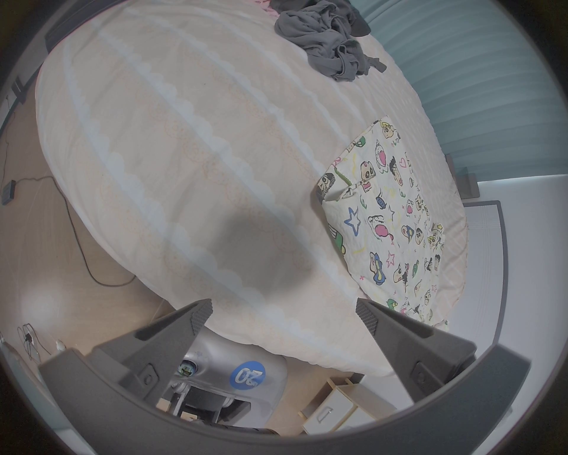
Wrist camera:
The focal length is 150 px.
Operator: Of point (x=254, y=132) and point (x=321, y=247), which sits deeper in the scene?
Robot: Point (x=321, y=247).
Operator: What's the camera depth reading for point (x=321, y=167)? No need to be exact.
Robot: 17 centimeters.
Operator: please estimate depth for point (x=320, y=139)
No need to be exact.
Robot: 18 centimeters.
Operator: i need the depth for point (x=240, y=145)
No need to be exact.
Robot: 13 centimeters.
Operator: What distance is point (x=213, y=161) from the camera at? No need to be exact.
Robot: 12 centimeters.
Operator: In this picture, how far from the camera is point (x=281, y=91)? No need to be exact.
Robot: 15 centimeters.
Operator: Tell me how far it is between point (x=321, y=247) and point (x=320, y=139). No need to be exact.
Robot: 13 centimeters.
Operator: How far would I have to move to get from point (x=254, y=132) to point (x=213, y=161) in a straight line? No need to be exact.
Robot: 5 centimeters.
